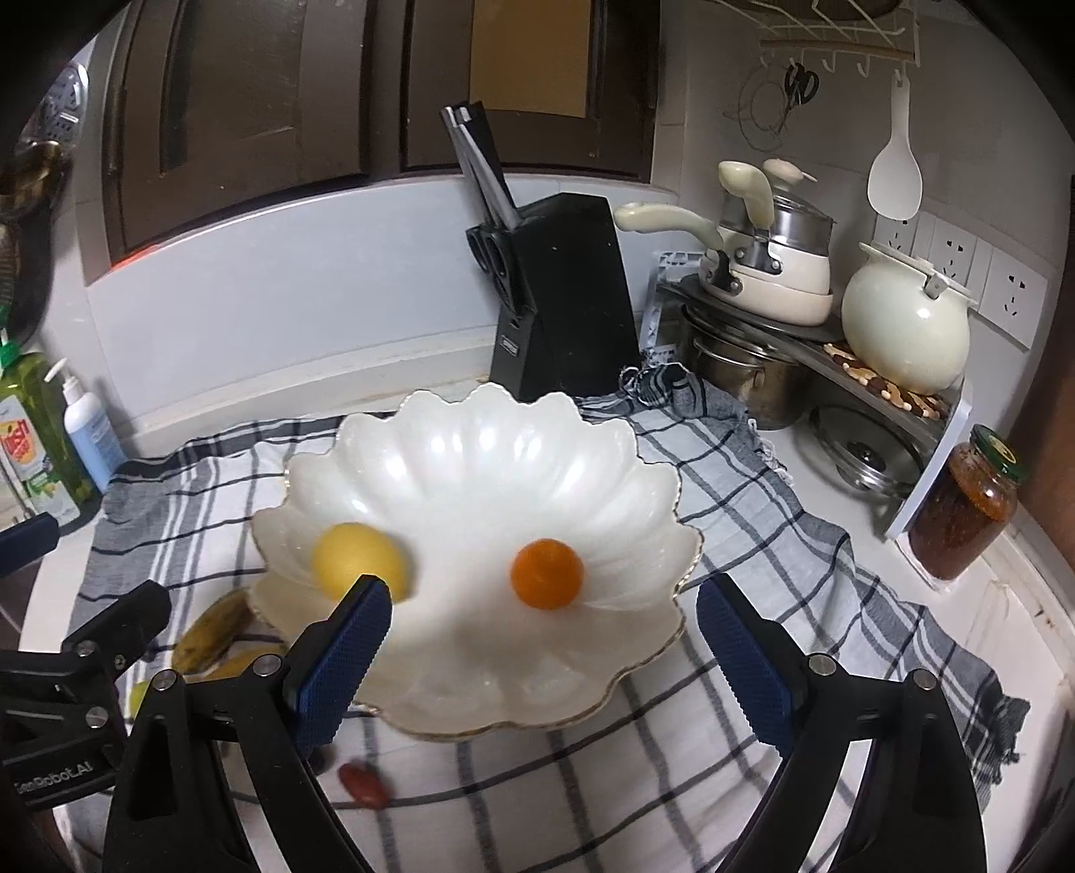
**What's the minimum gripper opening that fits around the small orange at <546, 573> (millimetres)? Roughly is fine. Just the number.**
46

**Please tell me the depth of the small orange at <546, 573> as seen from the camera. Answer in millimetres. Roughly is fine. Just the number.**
247

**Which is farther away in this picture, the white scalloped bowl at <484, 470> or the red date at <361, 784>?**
white scalloped bowl

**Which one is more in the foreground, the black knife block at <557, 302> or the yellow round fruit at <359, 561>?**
yellow round fruit

